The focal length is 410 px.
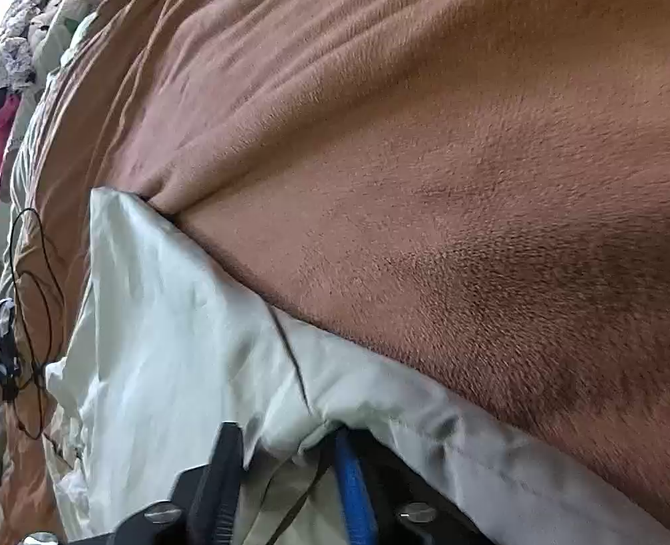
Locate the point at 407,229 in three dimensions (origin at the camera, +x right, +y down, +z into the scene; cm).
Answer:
(2.0, -1.2, 11.4)

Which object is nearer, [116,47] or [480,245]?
[480,245]

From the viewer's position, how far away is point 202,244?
0.20 metres

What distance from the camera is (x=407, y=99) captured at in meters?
0.12

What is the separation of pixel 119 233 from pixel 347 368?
0.23 metres

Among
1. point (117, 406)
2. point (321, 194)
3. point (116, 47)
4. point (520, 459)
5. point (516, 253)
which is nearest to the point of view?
point (520, 459)

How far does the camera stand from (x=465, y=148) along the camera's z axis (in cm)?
10.3

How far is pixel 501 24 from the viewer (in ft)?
0.31

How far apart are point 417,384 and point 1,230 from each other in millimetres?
1520

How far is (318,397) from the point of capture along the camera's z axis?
0.344 feet

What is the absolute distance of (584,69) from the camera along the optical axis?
0.264ft

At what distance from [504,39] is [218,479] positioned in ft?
0.44

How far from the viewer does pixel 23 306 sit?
0.50 m

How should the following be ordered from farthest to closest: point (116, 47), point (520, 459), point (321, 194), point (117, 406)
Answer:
point (116, 47) > point (117, 406) > point (321, 194) > point (520, 459)

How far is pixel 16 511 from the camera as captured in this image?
0.54 m

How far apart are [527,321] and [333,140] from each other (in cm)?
8.9

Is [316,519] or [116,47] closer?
[316,519]

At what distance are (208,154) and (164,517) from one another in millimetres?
173

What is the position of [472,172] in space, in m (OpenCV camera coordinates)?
(0.036, -0.026, 0.101)

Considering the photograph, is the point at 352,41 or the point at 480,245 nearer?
the point at 480,245

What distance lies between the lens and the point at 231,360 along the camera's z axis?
0.451 ft

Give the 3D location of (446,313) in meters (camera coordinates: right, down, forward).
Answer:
(0.028, 0.010, 0.102)

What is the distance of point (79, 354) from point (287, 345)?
34.0 centimetres
